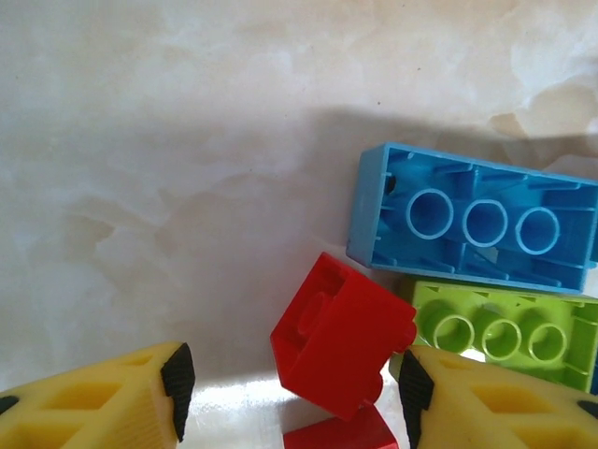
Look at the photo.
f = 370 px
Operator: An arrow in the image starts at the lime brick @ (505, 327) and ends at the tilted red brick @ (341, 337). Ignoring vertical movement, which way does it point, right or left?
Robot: Left.
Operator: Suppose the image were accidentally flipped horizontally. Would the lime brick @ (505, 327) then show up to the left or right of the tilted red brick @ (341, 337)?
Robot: Left.
